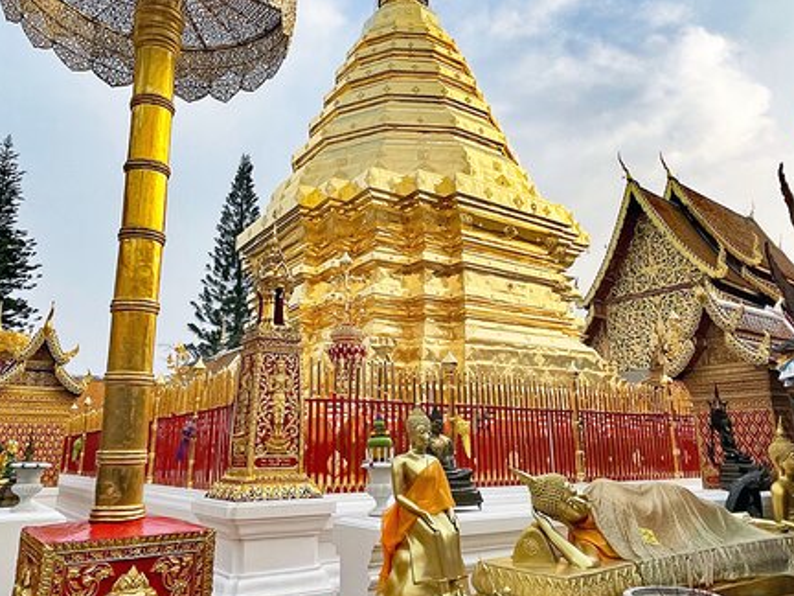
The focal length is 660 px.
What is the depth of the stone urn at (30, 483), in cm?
409.8
